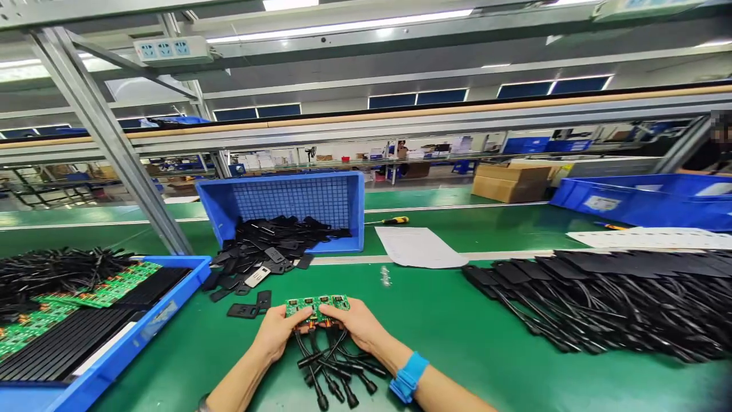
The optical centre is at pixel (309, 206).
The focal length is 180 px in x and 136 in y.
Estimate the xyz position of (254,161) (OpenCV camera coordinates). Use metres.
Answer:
(-1.138, -1.256, 3.781)

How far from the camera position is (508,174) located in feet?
3.038

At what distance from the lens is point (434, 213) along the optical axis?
1.049m

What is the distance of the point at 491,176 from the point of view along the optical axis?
0.989 metres

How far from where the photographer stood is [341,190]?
681 millimetres

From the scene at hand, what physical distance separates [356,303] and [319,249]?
273mm

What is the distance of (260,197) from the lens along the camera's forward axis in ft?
2.329

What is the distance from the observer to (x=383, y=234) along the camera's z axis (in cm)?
70.3

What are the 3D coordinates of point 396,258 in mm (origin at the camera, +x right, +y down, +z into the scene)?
(262, 207, 544)

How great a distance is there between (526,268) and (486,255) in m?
0.080

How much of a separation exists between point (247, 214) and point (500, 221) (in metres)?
1.362

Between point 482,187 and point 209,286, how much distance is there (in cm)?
145.5

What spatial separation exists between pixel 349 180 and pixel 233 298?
582 mm

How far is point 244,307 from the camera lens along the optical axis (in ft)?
1.383

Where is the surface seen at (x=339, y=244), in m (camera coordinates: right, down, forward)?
(0.106, 0.180, 0.653)

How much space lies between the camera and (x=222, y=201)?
0.621 meters

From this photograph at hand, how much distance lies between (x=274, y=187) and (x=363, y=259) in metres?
0.455

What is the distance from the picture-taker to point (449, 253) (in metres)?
0.545
